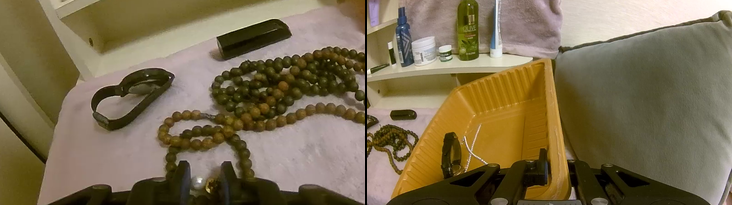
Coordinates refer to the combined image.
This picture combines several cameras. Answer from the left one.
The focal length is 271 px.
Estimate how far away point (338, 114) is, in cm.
17.1
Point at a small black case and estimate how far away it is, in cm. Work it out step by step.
Position in the image: (252, 39)
Edges: (249, 25), (257, 49)
Apparent span = √((257 − 249)² + (49 − 25)²) = 25 px
Real span ≈ 2.4 cm
Depth = focal length × real span ÷ apparent span = 271 × 2.4 ÷ 25 = 26.0 cm
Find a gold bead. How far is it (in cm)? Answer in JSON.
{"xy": [208, 185], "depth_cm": 15.8}
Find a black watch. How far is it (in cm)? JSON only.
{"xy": [131, 98], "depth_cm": 24.0}
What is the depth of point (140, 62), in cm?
28.5
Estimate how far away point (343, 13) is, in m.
0.262
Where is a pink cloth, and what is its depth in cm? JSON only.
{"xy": [358, 163], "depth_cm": 14.3}
